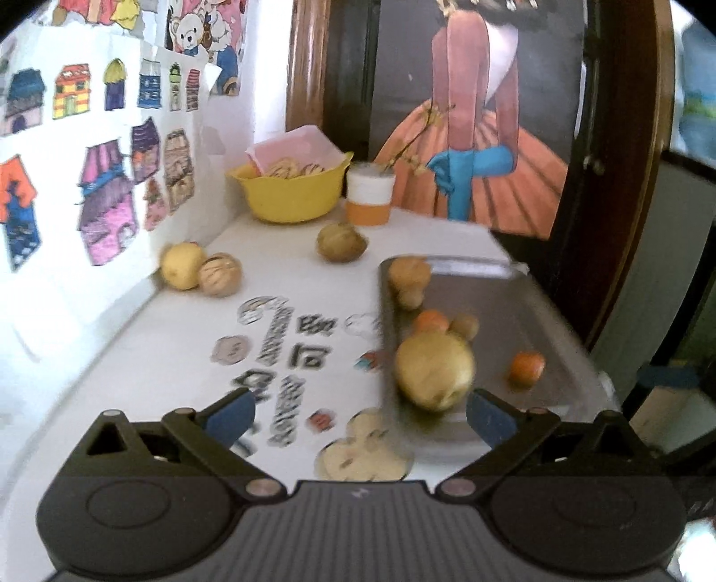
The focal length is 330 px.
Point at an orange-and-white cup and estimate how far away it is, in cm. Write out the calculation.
Position in the image: (369, 193)
Endpoints: (346, 193), (391, 194)
Size in the image = sqrt((391 - 346)^2 + (194 - 193)^2) = 45 px
Physical size: about 7.6 cm
Distance = focal length * physical size / size in the image = 330 * 7.6 / 45 = 55.7 cm
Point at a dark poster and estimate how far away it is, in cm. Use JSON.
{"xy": [475, 93], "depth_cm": 70.0}
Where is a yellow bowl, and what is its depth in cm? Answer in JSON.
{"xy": [302, 198], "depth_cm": 49.8}
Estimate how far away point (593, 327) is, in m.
0.838
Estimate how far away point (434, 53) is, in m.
0.648
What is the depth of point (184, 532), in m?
0.041
